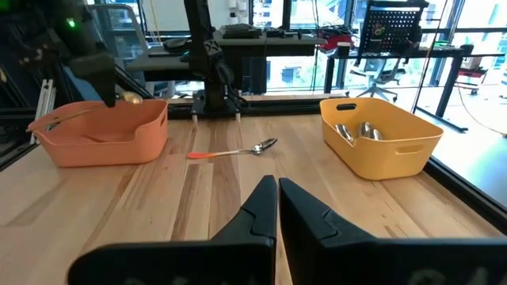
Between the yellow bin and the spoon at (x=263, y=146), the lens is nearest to the yellow bin.
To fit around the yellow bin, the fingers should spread 0.21 m.
